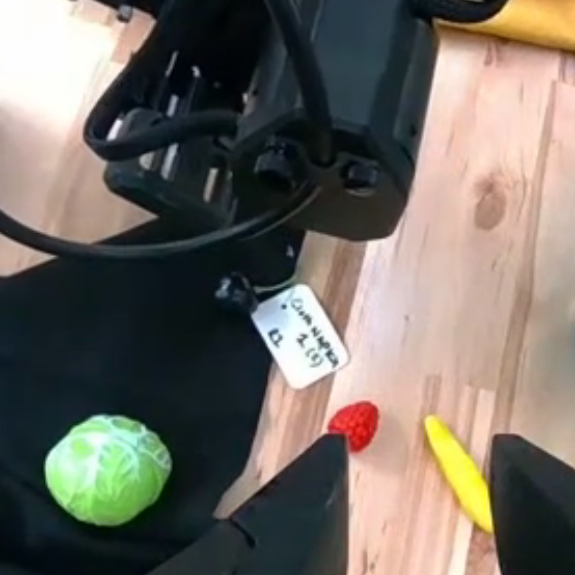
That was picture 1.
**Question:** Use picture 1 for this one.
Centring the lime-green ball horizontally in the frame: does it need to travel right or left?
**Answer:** Right.

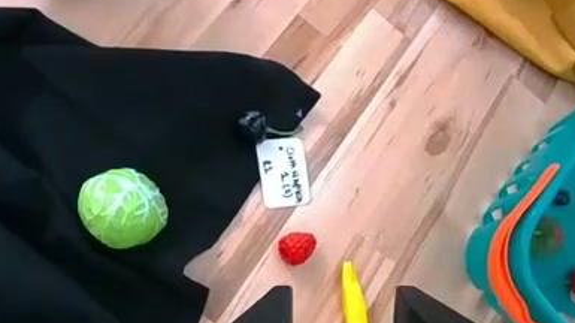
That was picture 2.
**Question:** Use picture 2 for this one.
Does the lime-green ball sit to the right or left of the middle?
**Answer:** Left.

